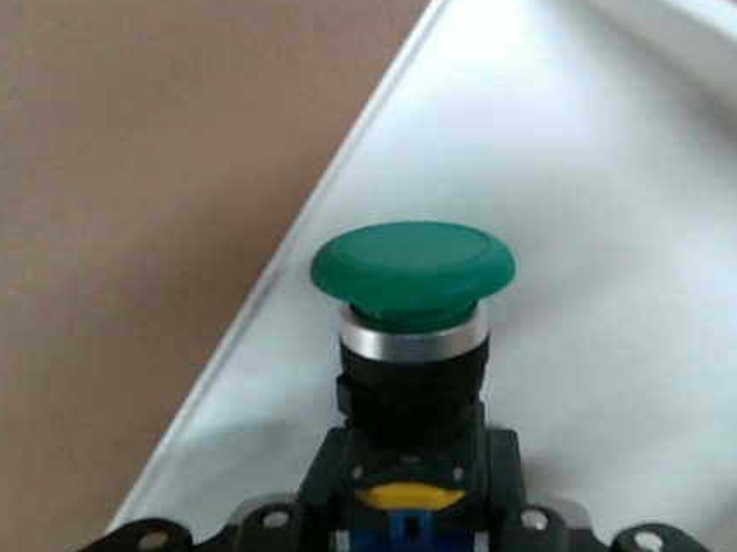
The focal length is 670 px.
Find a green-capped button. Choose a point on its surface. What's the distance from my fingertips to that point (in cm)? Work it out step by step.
Where the fingertips would meet: at (425, 471), depth ≈ 16.4 cm
Green-capped button: at (417, 277), depth ≈ 11.3 cm
Ahead = object depth − fingertip depth = 11.3 − 16.4 = -5.1 cm
Right of the fingertips ≈ 0.2 cm
Down from the fingertips ≈ -5.1 cm
Distance = √(ahead² + right² + down²) = √((-5.1)² + 0.2² + (-5.1)²) = 7.2 cm
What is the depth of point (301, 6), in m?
0.215
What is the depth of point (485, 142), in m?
0.209
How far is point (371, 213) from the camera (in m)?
0.199
